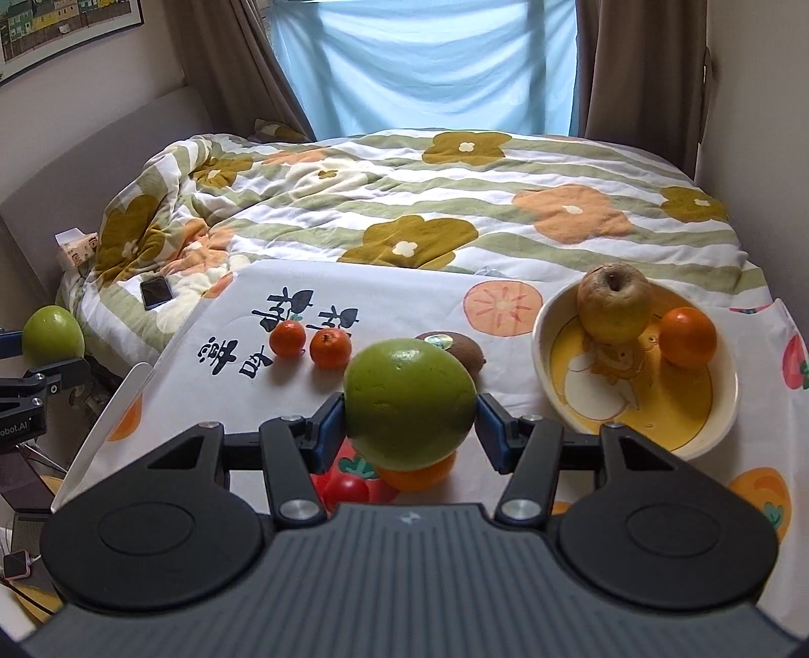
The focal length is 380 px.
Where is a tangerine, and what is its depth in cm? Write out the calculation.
Position in the image: (329, 348)
Opposite edges: (309, 348), (351, 348)
Apparent size = 351 - 309 = 42 px
Actual size ≈ 3.8 cm
Depth = focal length × actual size / apparent size = 380 × 3.8 / 42 = 34.4 cm
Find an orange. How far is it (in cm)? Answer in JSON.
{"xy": [686, 341], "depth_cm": 25.3}
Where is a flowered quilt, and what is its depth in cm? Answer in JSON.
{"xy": [493, 204], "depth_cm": 86.5}
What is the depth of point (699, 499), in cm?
4.8
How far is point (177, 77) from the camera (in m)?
1.259
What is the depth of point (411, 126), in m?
1.520
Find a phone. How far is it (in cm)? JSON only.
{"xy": [155, 291], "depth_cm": 80.5}
